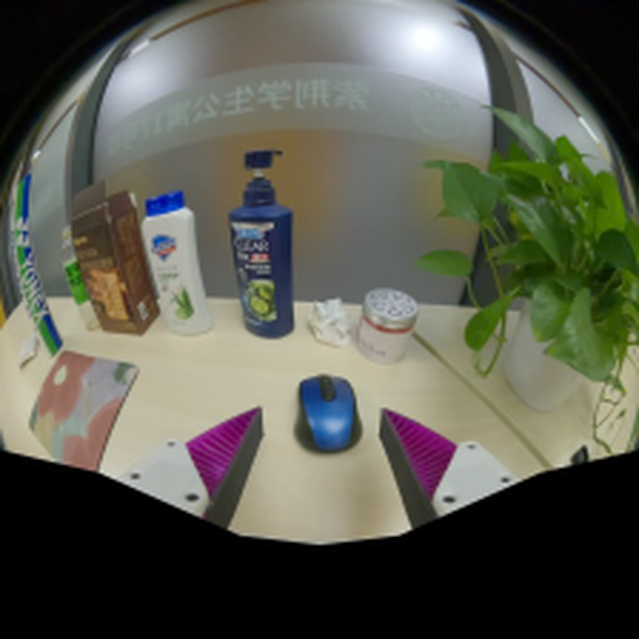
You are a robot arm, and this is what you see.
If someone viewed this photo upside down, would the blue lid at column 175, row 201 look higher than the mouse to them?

No.

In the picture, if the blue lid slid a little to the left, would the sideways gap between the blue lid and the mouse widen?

Yes.

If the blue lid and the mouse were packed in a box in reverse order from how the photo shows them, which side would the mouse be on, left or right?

Left.

